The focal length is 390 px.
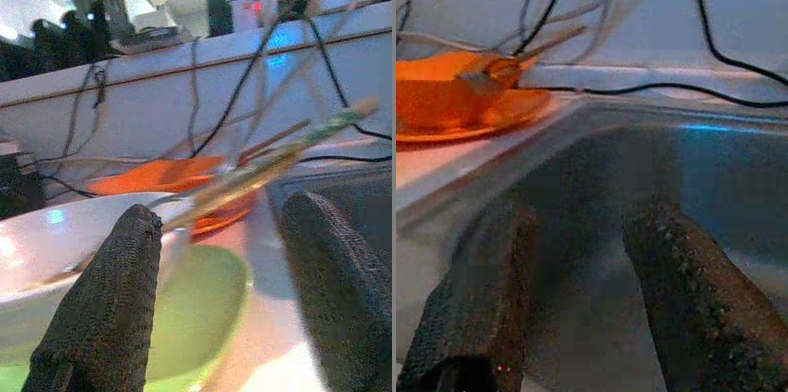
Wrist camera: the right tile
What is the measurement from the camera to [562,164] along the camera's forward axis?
352 mm

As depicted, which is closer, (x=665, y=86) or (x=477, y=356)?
(x=477, y=356)

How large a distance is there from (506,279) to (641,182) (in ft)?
1.21

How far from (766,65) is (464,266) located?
1.526 feet

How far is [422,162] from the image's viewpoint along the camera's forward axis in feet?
1.02

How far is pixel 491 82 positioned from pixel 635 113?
0.593 ft

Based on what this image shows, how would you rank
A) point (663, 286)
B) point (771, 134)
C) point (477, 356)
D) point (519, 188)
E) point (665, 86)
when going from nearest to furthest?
point (477, 356)
point (663, 286)
point (519, 188)
point (771, 134)
point (665, 86)

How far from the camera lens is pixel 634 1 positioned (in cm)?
46.6

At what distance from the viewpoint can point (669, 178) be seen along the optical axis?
43.4cm

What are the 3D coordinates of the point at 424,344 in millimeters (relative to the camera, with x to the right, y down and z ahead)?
(-27, 24, 60)

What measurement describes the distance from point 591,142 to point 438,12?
1.225 ft

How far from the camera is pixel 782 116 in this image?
0.42 metres

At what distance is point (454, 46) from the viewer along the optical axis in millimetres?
576

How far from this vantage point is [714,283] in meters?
0.07

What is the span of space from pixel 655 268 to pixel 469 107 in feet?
1.09

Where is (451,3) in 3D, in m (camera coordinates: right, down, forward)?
(-0.212, -0.290, 0.552)

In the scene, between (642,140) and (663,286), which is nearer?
(663,286)

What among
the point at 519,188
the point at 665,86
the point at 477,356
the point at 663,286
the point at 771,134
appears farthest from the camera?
the point at 665,86

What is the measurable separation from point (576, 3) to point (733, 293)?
0.49 metres

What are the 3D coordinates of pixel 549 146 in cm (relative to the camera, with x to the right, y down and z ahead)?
(-4.0, -4.5, 35.3)

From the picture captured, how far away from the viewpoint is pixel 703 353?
6.6cm

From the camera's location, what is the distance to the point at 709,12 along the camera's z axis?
442mm
